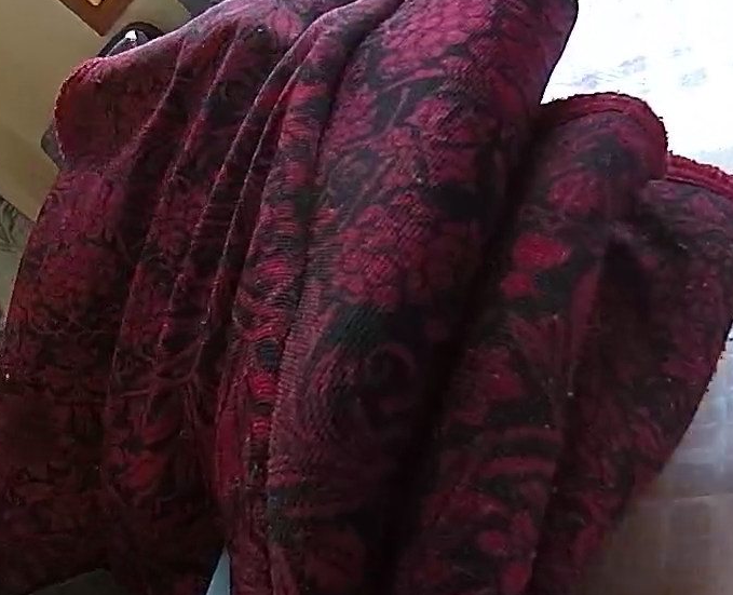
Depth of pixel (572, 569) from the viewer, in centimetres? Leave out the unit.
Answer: 8.6
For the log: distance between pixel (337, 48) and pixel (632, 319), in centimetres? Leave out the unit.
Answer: 7.0
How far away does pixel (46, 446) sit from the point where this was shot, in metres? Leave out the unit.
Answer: 0.155
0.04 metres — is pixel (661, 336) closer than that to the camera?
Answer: No.
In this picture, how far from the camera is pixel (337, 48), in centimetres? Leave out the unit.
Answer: 11.7
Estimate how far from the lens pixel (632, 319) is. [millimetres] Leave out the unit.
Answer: 102
